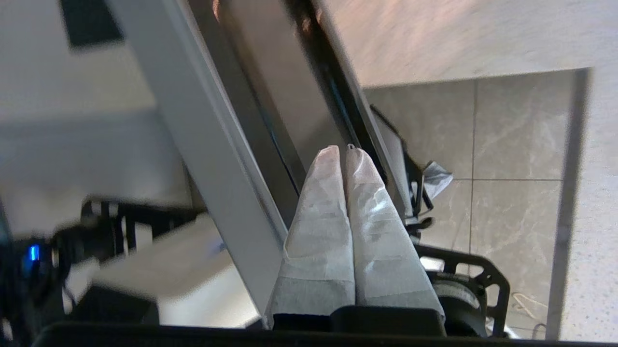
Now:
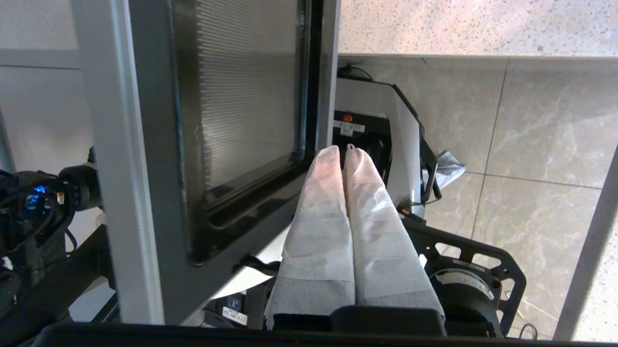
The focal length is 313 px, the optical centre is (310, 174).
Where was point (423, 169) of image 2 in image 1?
[411, 182]
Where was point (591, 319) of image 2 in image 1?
[573, 315]
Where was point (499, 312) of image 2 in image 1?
[489, 319]
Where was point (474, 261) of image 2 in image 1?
[458, 271]
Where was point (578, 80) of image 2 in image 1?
[544, 81]
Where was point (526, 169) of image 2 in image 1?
[511, 170]
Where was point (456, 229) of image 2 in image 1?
[453, 237]
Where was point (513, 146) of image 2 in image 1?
[495, 149]
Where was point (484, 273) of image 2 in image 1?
[468, 282]
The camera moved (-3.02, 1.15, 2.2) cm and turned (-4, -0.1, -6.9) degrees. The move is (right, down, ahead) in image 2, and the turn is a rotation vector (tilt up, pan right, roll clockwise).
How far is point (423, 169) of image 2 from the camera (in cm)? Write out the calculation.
In image 1: (411, 182)
Lens distortion: small
Without the rotation = (411, 182) rotated by (4, 0.1, 6.9) degrees = (411, 172)
Shift in x = 411 − 423 = -12 px
Pixels from centre = 411 − 310 = 101 px
Depth = (focal length × move right − pixels from centre × move ahead) / shift = (313 × (-3.02) − 101 × 2.2) / (-12) = (-945.26 − 222.2) / (-12) = -1167.46 / (-12) = 97.3 cm
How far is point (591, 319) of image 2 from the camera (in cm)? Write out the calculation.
In image 1: (573, 315)
Lens distortion: small
Without the rotation = (573, 315) rotated by (4, 0.1, 6.9) degrees = (549, 319)
Shift in x = 549 − 591 = -42 px
Pixels from centre = 549 − 310 = 239 px
Depth = (focal length × move right − pixels from centre × move ahead) / shift = (313 × (-3.02) − 239 × 2.2) / (-42) = (-945.26 − 525.8) / (-42) = -1471.06 / (-42) = 35.0 cm
